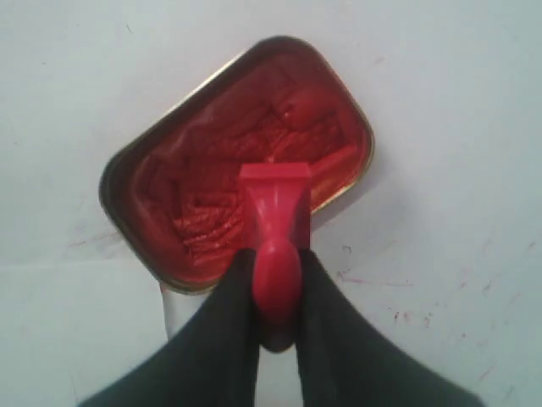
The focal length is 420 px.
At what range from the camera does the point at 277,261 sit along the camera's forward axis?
0.308 ft

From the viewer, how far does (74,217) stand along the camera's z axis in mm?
229

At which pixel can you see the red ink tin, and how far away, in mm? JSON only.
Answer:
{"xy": [204, 162], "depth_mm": 215}

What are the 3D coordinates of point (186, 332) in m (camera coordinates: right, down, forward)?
(-0.016, 0.029, 0.083)

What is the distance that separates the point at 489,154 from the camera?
217mm

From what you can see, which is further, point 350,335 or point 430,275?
point 430,275

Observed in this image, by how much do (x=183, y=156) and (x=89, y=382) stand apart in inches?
5.43

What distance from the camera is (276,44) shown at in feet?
0.666

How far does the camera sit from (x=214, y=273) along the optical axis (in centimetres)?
21.9

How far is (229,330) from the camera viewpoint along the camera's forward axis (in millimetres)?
83

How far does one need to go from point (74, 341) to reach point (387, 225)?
18.3 cm

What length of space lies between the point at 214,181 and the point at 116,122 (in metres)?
0.060

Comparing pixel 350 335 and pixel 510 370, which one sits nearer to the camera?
pixel 350 335

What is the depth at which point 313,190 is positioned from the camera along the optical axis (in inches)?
8.35

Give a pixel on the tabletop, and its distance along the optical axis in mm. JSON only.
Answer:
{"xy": [474, 289], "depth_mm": 224}

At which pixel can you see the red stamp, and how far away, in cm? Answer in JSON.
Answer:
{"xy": [275, 213], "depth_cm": 10.5}

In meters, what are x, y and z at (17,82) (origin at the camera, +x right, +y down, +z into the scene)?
(-0.135, -0.055, 0.226)

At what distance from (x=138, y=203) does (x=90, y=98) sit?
61 millimetres

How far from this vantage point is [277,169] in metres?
0.119
